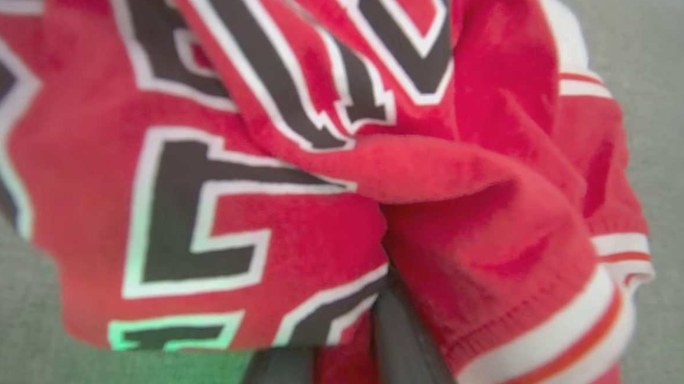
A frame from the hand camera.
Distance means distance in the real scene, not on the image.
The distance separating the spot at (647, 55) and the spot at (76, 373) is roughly 37.1 cm.
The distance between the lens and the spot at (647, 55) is 19.5 cm.
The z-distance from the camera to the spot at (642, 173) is 15.6 cm.
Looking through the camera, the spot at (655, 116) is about 17.3 cm away.
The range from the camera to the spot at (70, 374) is 9.9 cm.
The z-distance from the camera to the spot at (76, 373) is 9.9 cm.
